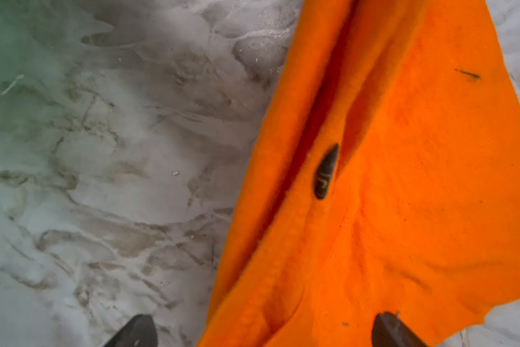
[INFO] the orange t-shirt located at (415, 225) left/right from fingers: Right 87 mm.
[INFO] the orange t-shirt located at (415, 225) ahead of fingertips along the approach axis: 65 mm.
